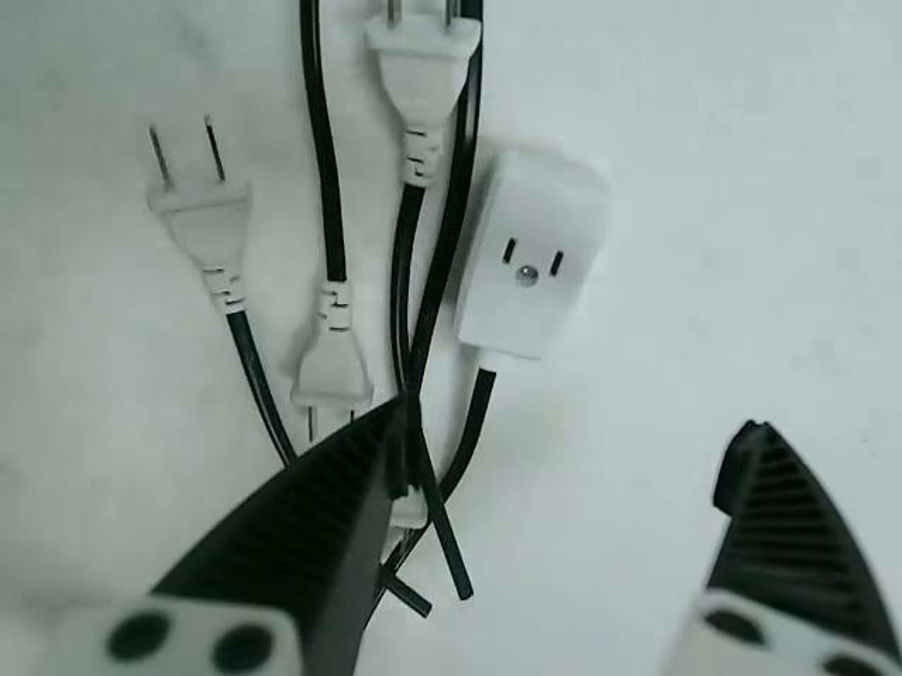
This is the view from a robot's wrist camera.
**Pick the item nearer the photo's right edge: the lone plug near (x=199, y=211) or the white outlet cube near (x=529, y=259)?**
the white outlet cube

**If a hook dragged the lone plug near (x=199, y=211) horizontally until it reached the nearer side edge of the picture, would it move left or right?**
left

